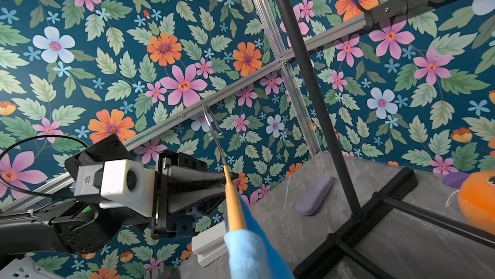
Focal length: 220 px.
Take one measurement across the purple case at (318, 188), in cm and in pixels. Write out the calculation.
Real size ≈ 14.6 cm
Edge pixels: (302, 213), (327, 175)
Apparent size = √((327 − 302)² + (213 − 175)²) = 45 px
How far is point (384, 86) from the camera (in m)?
0.58
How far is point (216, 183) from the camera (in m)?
0.25
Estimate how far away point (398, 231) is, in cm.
47.5
